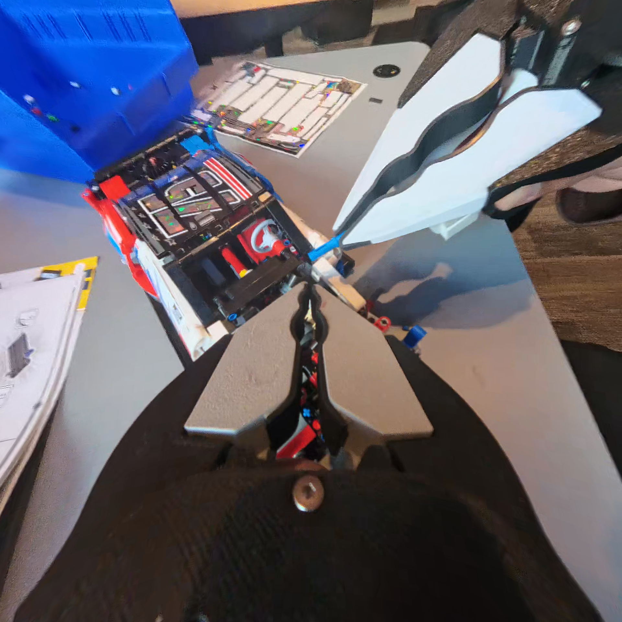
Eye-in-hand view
### At what distance from the camera does the pin at pixel (x=323, y=250) appear?
5 inches

### Which sits further from the lens, the partly built lego car at pixel (x=201, y=218) or point (x=0, y=13)?
point (x=0, y=13)

### I need to know which of point (x=254, y=140) and point (x=469, y=139) is farther from the camera.
point (x=254, y=140)

### Estimate, in the real 3D scene, the distance from the pin at pixel (x=323, y=250) to the partly built lego car at pixel (x=201, y=218).
3 inches

